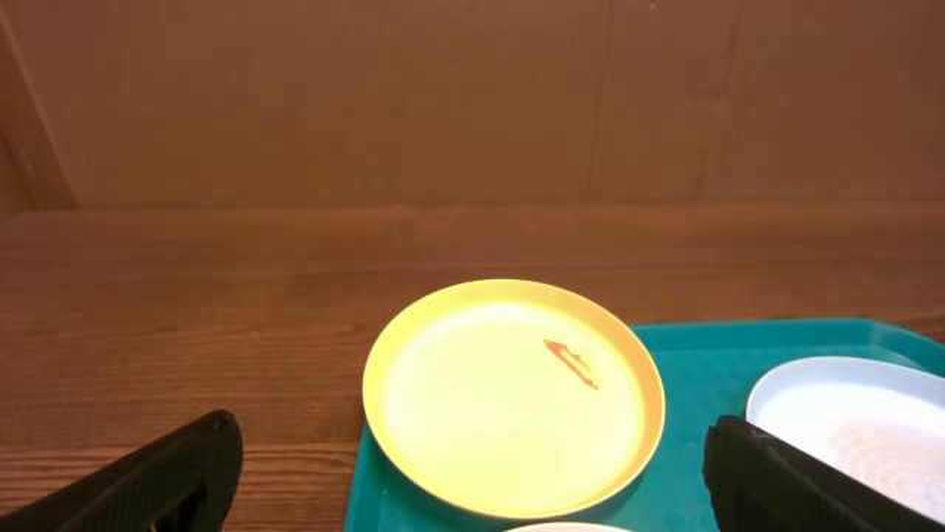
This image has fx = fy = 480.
### find the forward offset of the tray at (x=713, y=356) from the fingertips along the gripper's pointing direction
About 22.1 cm

### With 8 cm more along my pointing direction, would I still be short of the white plate at (x=854, y=408)? True or false?
True

### What's the lateral misalignment of the tray relative to the jaws?
Right 17.9 cm

### Which way, and how far, should the hand shift sideways to be centered on the white plate at (x=854, y=408)?
Right 24.8 cm

